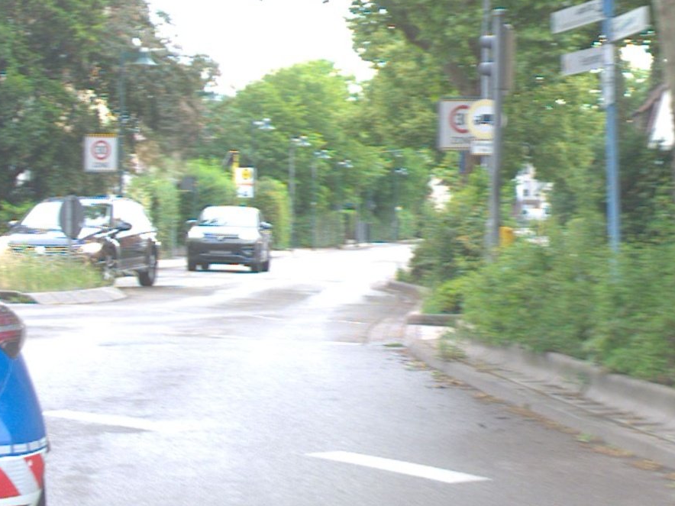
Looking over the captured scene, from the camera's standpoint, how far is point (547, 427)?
602 inches

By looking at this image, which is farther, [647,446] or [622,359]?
[622,359]

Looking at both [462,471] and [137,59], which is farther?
[137,59]

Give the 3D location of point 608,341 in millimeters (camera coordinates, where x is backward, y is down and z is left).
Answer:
(-16441, 553, -1697)

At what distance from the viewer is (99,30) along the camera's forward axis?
6396cm

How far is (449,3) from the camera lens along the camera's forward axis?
49.3 metres

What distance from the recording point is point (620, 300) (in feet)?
58.3

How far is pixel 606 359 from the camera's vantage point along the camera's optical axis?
1695cm

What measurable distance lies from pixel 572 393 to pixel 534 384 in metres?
0.65

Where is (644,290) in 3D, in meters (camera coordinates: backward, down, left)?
(-15.97, 0.22, -1.87)

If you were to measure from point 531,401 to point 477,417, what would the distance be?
0.92 m

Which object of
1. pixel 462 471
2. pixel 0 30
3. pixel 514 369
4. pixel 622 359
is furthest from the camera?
pixel 0 30

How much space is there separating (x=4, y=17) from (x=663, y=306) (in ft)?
165

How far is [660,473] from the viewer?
13.0m

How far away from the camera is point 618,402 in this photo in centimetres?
1594

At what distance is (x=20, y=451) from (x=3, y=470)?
0.31 feet

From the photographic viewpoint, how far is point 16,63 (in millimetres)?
62397

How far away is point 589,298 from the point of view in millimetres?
17937

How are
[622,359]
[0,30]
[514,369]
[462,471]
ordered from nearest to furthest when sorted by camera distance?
[462,471]
[622,359]
[514,369]
[0,30]

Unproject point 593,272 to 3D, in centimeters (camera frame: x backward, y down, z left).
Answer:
(-1869, 14, -183)

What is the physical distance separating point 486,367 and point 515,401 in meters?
1.64

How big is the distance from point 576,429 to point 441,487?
281cm

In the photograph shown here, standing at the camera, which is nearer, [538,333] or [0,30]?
[538,333]
